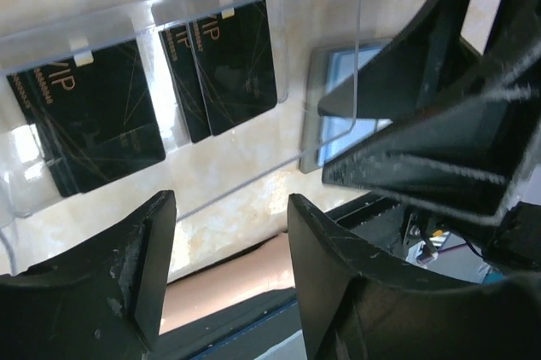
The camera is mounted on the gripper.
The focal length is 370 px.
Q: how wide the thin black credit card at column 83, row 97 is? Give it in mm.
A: About 61 mm
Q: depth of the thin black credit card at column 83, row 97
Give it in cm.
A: About 19.2 cm
